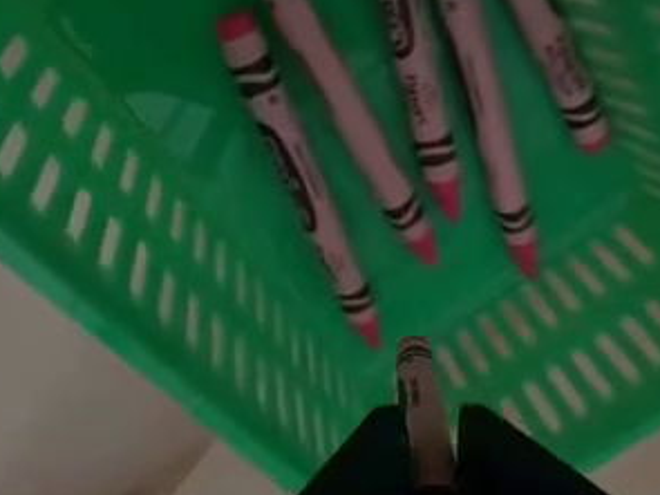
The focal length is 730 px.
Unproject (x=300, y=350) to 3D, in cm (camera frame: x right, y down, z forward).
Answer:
(-0.7, 2.5, 17.4)

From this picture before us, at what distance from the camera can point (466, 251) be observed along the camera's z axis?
189 millimetres

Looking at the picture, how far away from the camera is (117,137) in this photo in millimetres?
149

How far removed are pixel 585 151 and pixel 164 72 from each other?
9.9cm

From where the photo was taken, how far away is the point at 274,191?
0.17 metres

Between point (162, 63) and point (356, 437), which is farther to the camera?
point (162, 63)

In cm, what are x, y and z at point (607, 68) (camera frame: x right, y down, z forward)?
(6.0, -3.9, 15.8)

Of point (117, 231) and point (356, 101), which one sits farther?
point (356, 101)

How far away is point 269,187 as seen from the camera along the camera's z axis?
0.17m

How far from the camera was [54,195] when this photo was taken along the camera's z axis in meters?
0.12

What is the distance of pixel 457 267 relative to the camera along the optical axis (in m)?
0.19

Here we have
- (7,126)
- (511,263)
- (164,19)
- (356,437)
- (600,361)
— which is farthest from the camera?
(511,263)

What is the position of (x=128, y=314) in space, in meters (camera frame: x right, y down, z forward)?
(-0.033, 0.011, 0.119)

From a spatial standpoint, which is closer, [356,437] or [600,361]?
[356,437]

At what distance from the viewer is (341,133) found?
0.17 metres

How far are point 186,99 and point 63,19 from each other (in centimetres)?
2.7

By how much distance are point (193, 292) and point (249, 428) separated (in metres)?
0.03

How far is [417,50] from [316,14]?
2.2 cm

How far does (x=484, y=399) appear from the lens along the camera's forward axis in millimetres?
181

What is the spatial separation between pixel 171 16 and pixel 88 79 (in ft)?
0.07

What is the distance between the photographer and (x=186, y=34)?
15.0 cm

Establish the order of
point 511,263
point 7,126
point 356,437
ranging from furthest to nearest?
point 511,263 → point 7,126 → point 356,437

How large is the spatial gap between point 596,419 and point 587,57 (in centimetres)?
8.2
